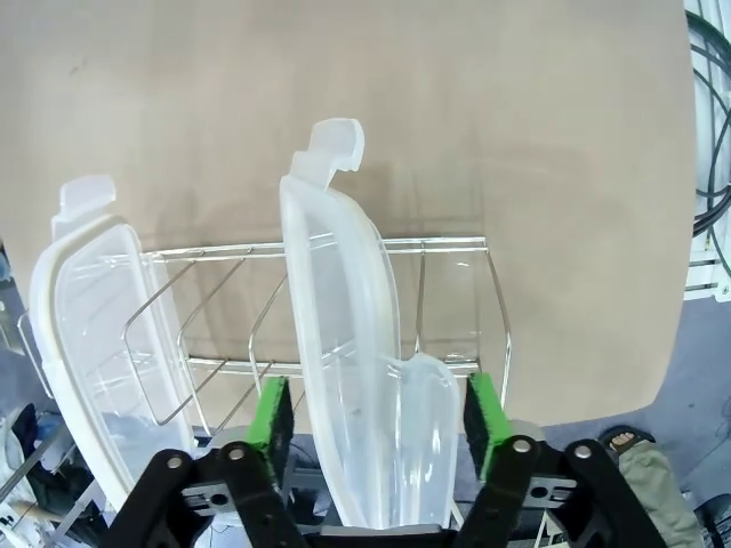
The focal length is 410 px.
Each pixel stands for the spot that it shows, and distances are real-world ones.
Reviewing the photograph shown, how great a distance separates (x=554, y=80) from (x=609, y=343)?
0.179 metres

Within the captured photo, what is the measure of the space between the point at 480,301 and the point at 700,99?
33.4 cm

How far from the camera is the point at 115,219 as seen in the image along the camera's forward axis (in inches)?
7.80

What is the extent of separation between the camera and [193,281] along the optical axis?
280mm

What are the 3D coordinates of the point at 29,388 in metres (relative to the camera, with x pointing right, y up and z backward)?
(-1.940, -0.643, -1.753)

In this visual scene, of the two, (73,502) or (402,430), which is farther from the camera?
(73,502)

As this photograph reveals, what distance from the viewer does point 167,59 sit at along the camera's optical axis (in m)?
0.219

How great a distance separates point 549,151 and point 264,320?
0.708ft

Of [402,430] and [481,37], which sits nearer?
[402,430]

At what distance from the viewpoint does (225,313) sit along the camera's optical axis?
286mm

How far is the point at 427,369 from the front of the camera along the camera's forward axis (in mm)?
96

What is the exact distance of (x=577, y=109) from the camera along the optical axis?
20.1 cm

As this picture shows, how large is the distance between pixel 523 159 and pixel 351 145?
0.464 feet

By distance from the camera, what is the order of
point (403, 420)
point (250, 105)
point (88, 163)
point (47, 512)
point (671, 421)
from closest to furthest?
point (403, 420), point (250, 105), point (88, 163), point (671, 421), point (47, 512)

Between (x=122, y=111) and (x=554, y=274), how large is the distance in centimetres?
30.9

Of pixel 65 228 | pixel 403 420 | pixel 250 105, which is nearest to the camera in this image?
pixel 403 420

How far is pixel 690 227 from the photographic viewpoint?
214mm

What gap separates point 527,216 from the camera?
0.755ft

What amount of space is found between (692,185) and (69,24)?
45.8 centimetres

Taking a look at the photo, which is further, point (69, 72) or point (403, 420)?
point (69, 72)

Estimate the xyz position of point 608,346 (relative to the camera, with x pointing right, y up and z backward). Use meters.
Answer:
(0.172, -0.049, -0.255)

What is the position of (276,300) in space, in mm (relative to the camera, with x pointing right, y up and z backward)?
(-60, -16, -276)

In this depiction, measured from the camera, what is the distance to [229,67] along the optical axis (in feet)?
0.716
